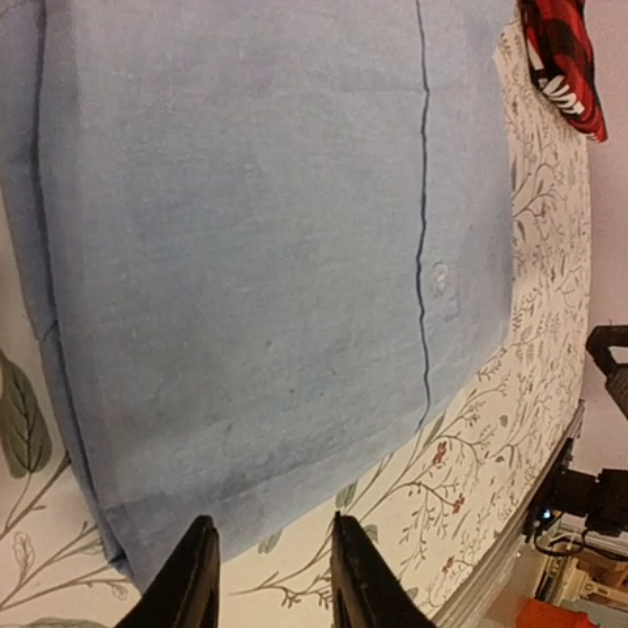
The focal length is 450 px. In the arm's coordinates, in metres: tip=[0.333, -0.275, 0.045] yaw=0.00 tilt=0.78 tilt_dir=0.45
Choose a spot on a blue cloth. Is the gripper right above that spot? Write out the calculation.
Blue cloth: at (257, 190)
Where the gripper would land: (187, 473)
Error right in the image ≈ 0.025 m
Error up in the image ≈ 0.081 m
Image right, in the arm's axes = (cos(yaw), sin(yaw)) = (cos(0.00), sin(0.00)) = (1.000, 0.000)
Image up, in the arm's axes = (-sin(yaw), cos(yaw)) = (0.000, 1.000)
Move = error right × image right + error up × image up = 0.025 × (1.000, 0.000) + 0.081 × (0.000, 1.000) = (0.025, 0.081) m
Goal = tip + move = (0.333, -0.275) + (0.025, 0.081) = (0.358, -0.194) m
Distance to move = √(0.025² + 0.081²) = 0.085 m
Lined up (within 0.02 m)? 0.085 ≥ 0.02, so no
